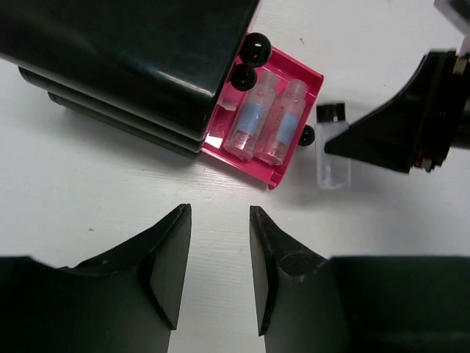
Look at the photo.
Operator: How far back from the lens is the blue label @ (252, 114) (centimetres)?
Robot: 36.5
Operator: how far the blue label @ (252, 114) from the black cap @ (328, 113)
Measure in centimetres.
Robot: 10.3
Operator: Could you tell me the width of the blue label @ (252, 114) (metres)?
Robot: 0.026
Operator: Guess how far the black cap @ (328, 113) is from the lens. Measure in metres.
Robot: 0.293
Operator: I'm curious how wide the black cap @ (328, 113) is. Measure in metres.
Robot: 0.018
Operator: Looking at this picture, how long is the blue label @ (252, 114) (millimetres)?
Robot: 39
